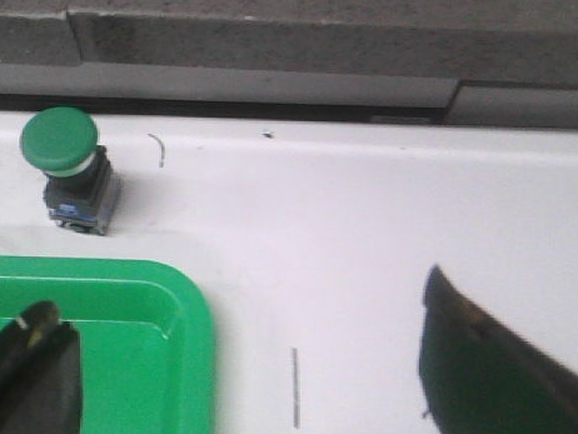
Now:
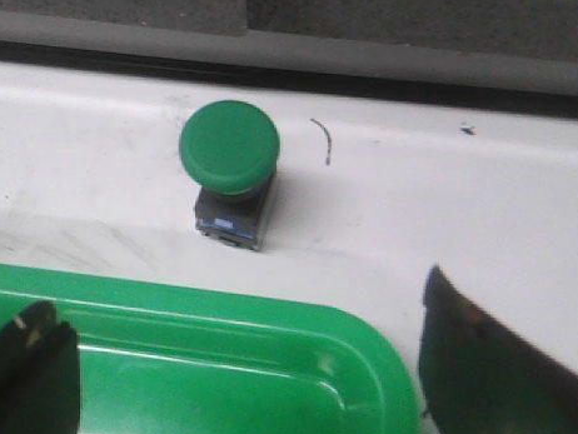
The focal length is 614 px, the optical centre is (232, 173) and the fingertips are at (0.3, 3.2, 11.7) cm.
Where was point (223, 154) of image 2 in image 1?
[53, 143]
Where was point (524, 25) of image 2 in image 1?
[274, 45]
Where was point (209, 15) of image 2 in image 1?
[48, 50]
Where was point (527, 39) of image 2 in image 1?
[280, 56]
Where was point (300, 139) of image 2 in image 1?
[139, 149]
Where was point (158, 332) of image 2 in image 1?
[15, 294]
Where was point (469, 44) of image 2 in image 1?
[243, 63]
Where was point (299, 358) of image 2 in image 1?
[129, 305]
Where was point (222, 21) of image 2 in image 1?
[59, 55]
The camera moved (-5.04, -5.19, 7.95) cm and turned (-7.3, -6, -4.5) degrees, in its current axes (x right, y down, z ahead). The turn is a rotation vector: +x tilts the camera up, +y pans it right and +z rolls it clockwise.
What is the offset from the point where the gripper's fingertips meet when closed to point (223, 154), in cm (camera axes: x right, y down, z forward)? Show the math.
Match in image 1: (53, 143)
Lens distortion: small
Without the rotation = (53, 143) rotated by (7.3, 6, 4.5) degrees = (125, 54)
Disparity in y = 54 - 154 = -100 px
Pixels from centre = 54 - 173 = -119 px
Depth = (focal length * move down - pixels from centre * move ahead) / disparity = (614 * (-5.19) - (-119) * 7.95) / (-100) = (-3186.66 - (-946.05)) / (-100) = -2240.61 / (-100) = 22.4 cm
Right of the camera = (x - centre x) * depth / focal length = (223 - 232) * 22.4 / 614 = -0.3 cm
Down from the camera = (y - centre y) * depth / focal length = (154 - 173) * 22.4 / 614 = -0.7 cm
Offset = (right, down, depth) - fingertips = (-0.3, -0.7, 22.4) - (0.3, 3.2, 11.7) = (-0.6, -3.9, 10.7) cm
Would closing now pinch that exact spot? no
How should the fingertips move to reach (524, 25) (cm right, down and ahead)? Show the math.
Match in image 1: (274, 45)
Lens distortion: small
Without the rotation = (274, 45) rotated by (7.3, 6, 4.5) degrees = (356, -35)
Disparity in x = 356 - 524 = -168 px
Pixels from centre = 356 - 232 = 124 px
Depth = (focal length * move right - pixels from centre * move ahead) / disparity = (614 * (-5.04) - 124 * 7.95) / (-168) = (-3094.56 - 985.8) / (-168) = -4080.36 / (-168) = 24.3 cm
Right of the camera ≈ 11.4 cm
Down from the camera ≈ -5.8 cm
Offset = (right, down, depth) - fingertips = (11.4, -5.8, 24.3) - (0.3, 3.2, 11.7) = (11.1, -9.0, 12.6) cm
Would closing now pinch that exact spot? no
